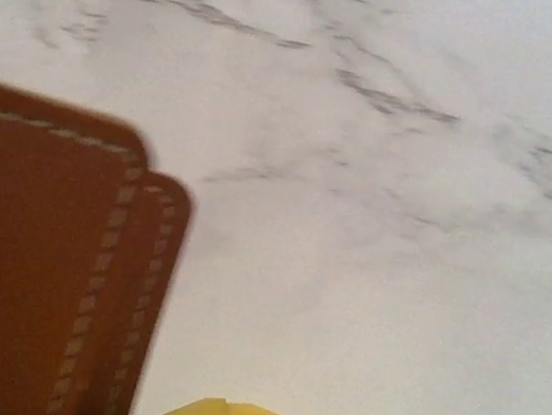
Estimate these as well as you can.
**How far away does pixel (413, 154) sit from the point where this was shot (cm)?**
13.5 centimetres

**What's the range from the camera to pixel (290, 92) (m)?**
0.136 metres

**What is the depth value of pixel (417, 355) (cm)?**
12.9 centimetres

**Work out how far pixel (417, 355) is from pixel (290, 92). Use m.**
0.067 metres

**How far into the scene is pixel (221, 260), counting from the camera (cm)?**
12.9 centimetres

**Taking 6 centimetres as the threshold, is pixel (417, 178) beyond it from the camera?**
yep

